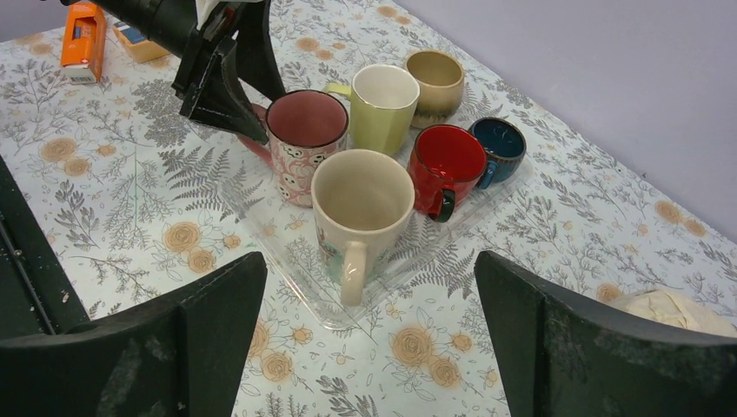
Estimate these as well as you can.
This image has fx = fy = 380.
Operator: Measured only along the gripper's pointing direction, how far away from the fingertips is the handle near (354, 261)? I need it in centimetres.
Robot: About 8.6 cm
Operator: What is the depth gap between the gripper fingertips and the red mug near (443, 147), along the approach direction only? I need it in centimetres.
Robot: About 29.5 cm
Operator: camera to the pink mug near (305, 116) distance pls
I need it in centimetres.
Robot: About 41.5 cm
